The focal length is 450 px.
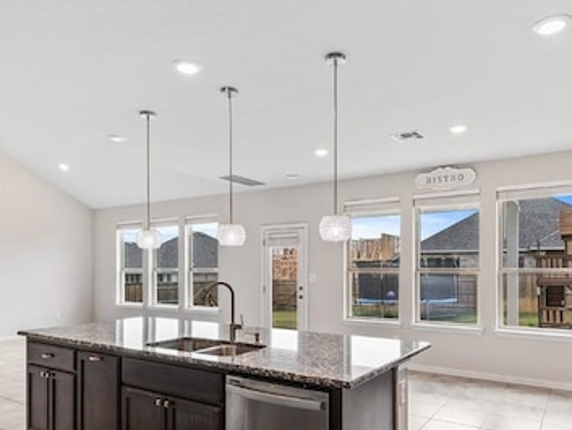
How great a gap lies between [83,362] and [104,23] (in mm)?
2101

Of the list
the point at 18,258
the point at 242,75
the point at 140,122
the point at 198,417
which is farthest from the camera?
the point at 18,258

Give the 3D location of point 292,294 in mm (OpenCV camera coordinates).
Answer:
(117, 1271, 6955)

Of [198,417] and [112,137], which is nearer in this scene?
[198,417]

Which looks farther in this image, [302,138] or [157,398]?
[302,138]

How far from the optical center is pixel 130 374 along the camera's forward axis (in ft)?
8.61

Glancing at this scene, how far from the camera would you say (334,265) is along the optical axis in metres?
6.46

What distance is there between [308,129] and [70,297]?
7.16 m

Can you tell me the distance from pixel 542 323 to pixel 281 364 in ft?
13.3

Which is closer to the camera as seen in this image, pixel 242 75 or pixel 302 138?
pixel 242 75

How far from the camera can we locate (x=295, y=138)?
4813mm

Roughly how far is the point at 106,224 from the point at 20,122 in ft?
15.2

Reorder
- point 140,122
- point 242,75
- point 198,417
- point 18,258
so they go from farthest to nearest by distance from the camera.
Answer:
1. point 18,258
2. point 140,122
3. point 242,75
4. point 198,417

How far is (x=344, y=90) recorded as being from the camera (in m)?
3.56

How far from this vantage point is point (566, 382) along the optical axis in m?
4.53

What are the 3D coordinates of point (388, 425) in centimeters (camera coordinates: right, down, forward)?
(54, 111, 221)

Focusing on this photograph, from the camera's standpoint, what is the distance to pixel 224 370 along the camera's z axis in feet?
7.23

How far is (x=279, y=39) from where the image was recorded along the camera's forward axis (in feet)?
9.51

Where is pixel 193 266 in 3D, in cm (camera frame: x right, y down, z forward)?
(-173, 102, 857)

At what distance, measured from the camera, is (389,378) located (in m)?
2.26

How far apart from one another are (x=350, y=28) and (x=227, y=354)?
2038 mm

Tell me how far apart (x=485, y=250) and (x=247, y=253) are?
12.7 ft

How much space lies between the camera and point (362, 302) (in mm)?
6251
